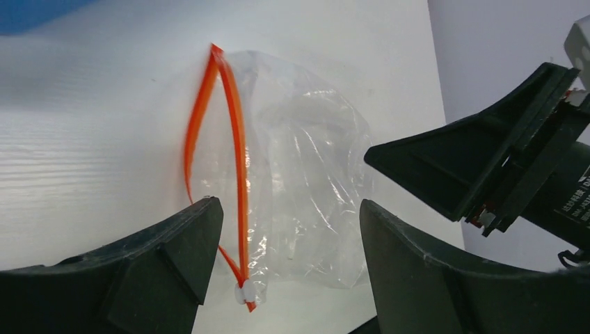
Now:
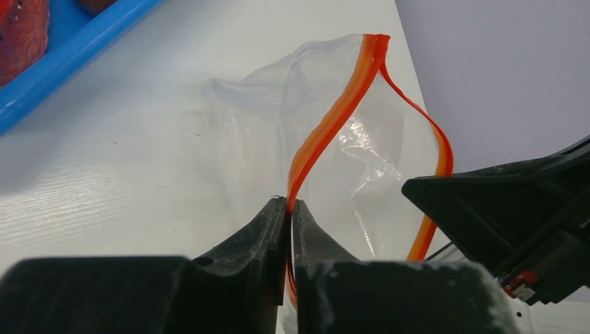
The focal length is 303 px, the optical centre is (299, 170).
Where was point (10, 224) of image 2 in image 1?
[8, 145]
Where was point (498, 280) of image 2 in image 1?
moved
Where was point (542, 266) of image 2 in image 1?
moved
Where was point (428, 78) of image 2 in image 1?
[451, 94]
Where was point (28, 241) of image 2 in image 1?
[28, 172]
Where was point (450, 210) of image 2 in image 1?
moved
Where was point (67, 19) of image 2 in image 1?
out of view
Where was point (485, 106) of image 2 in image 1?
hidden
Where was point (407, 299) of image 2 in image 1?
on the gripper
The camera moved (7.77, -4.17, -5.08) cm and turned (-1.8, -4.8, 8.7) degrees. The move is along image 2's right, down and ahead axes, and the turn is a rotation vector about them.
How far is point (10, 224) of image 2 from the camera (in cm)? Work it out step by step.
Same point in image 1: (8, 145)
Lens distortion: small
With the camera's turn undone = (8, 145) rotated by (1.8, 4.8, -8.7) degrees = (52, 177)
Shift in y = 177 - 224 = -47 px
Pixels from centre = 177 - 170 = 7 px
Depth = (focal length * move down - pixels from centre * move ahead) / shift = (303 * (-4.17) - 7 * (-5.08)) / (-47) = (-1263.51 - (-35.56)) / (-47) = -1227.95 / (-47) = 26.1 cm
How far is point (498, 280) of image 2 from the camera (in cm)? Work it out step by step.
Same point in image 1: it moved, so can't triangulate
Estimated depth ≈ 17.0 cm
